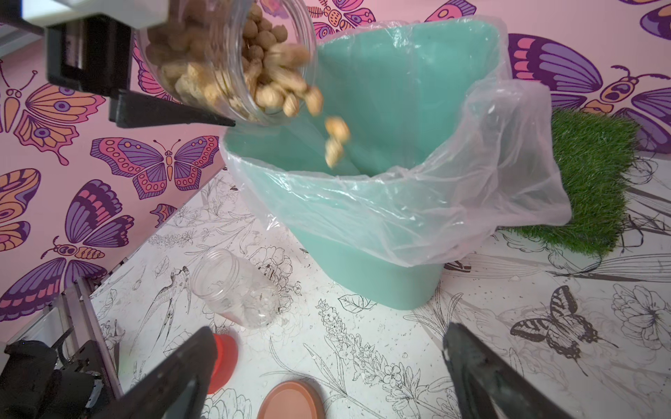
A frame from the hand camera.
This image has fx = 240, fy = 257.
| camera range to the tabletop at 552,374 | 0.250 meters |
| the surface at 340,270-the open jar at 217,61 closer to camera | The open jar at 217,61 |
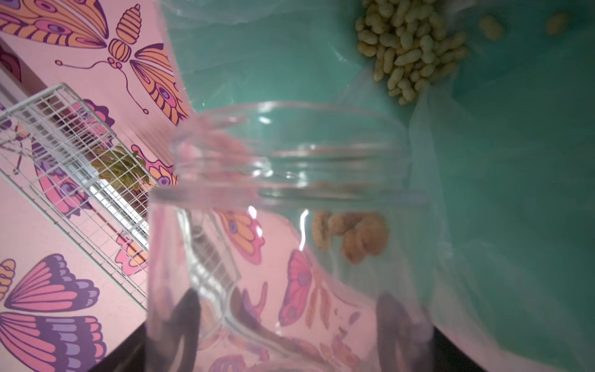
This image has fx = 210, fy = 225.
| camera range to the surface at 483,49 | 0.216 meters |
| the surface at 122,24-the surface at 107,156 closer to camera | The surface at 107,156 |
